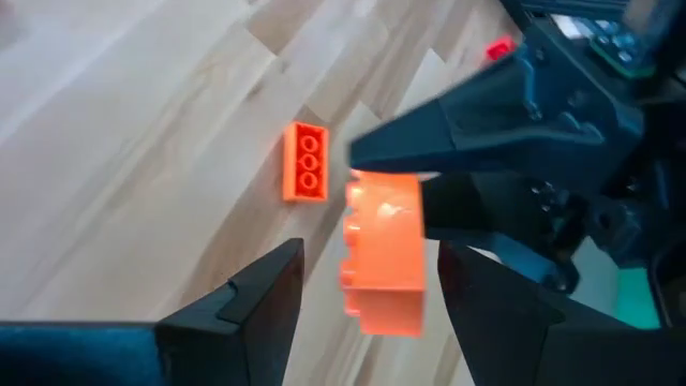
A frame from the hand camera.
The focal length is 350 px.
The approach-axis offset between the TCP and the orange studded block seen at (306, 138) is 20.1cm.
